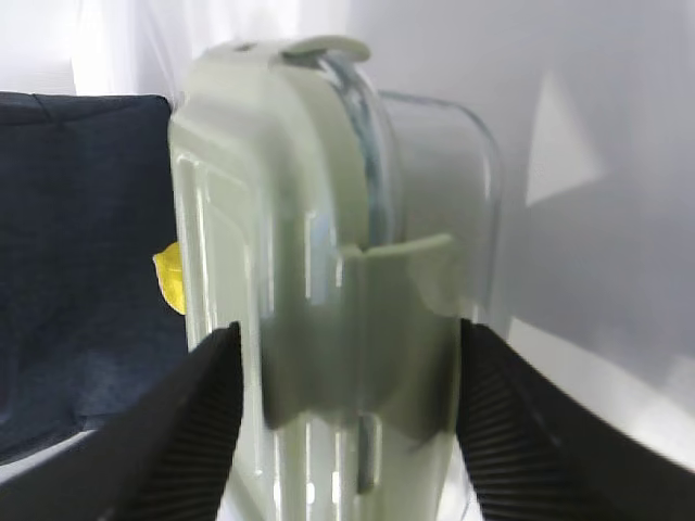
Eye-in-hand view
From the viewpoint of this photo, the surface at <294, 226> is 10cm away.
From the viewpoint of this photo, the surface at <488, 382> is 9cm away.
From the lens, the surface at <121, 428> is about 8cm away.
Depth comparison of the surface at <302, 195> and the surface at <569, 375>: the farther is the surface at <569, 375>.
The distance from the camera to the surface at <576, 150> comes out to 11cm.
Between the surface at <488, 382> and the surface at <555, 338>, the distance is 4cm.
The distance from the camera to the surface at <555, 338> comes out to 13cm.
